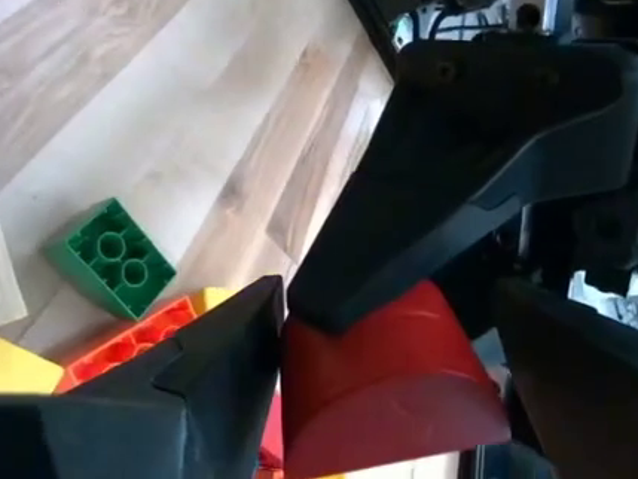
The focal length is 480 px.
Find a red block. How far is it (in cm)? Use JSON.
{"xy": [381, 377], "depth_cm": 7.5}
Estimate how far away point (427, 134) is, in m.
0.112
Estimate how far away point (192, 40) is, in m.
0.302
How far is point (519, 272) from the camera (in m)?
0.145
